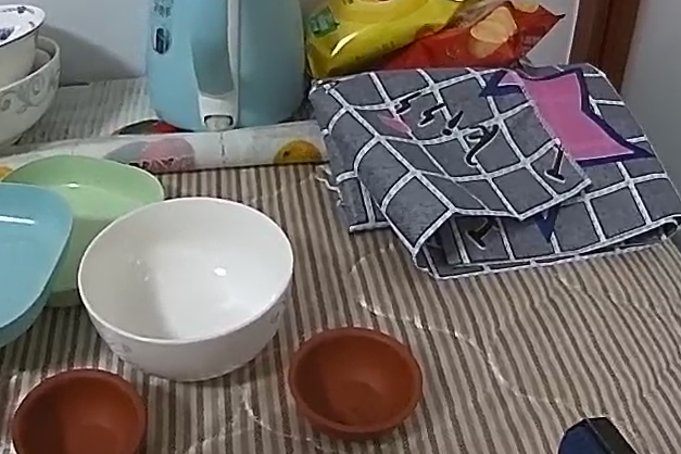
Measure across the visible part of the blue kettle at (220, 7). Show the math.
Real size ≈ 12.6 cm
Opposite edges: (151, 11), (300, 3)
Size in pixels = sqrt((300 - 151)^2 + (11 - 3)^2) = 149 px
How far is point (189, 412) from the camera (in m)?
0.364
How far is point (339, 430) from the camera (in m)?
0.322
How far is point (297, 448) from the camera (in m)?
0.345
